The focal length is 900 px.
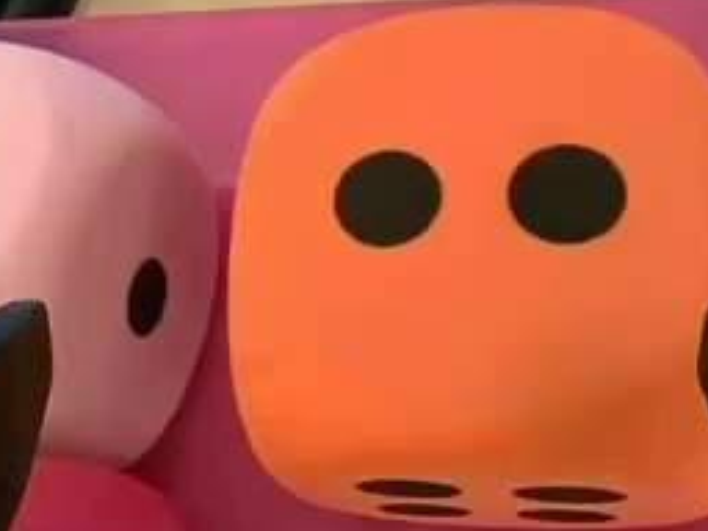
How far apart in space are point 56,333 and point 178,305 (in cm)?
3.7

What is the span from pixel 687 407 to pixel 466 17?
71mm

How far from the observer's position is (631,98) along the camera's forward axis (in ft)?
0.47

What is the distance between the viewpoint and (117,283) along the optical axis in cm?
17.6

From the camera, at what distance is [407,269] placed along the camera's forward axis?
139mm

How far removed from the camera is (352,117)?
0.15m

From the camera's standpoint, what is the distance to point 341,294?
0.457 feet

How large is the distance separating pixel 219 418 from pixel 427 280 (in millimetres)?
98

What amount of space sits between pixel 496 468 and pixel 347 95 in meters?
0.06

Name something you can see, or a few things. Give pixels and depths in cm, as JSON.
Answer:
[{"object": "orange die", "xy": [493, 264], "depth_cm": 13.7}]

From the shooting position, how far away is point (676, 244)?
134 millimetres

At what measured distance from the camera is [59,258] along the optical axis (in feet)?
0.54

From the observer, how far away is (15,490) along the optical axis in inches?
3.82

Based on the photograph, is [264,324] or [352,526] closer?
[264,324]

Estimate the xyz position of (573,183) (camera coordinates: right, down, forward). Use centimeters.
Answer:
(3.3, -1.3, 13.9)

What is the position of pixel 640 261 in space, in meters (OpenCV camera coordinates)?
(0.041, -0.001, 0.134)

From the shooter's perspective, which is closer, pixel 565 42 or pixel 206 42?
pixel 565 42
